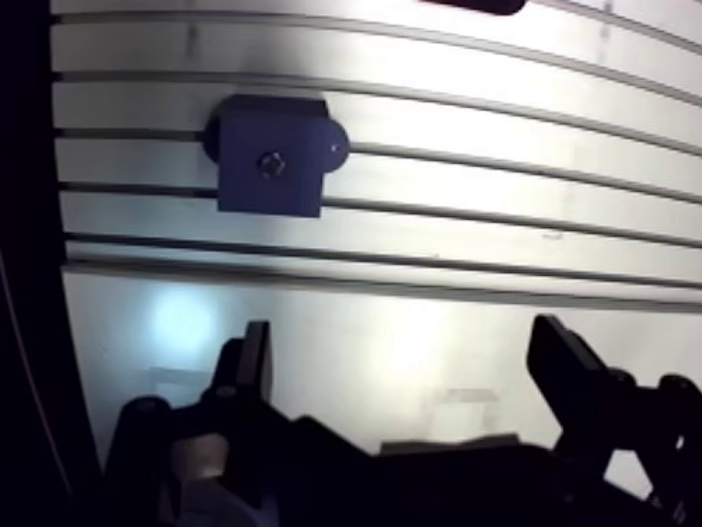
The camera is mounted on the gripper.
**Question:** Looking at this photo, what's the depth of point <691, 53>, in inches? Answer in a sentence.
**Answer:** Point <691, 53> has a depth from the camera of 16.2in.

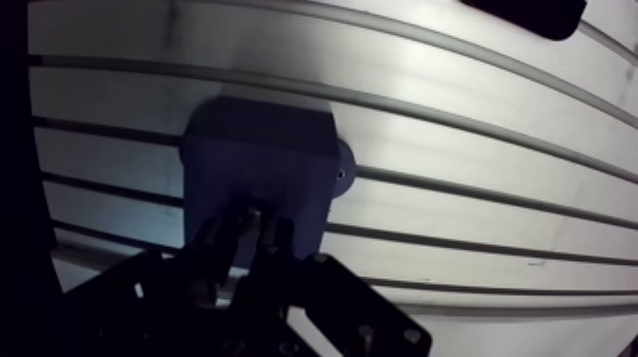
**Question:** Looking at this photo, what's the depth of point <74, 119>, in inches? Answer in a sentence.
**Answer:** Point <74, 119> has a depth from the camera of 8.8in.

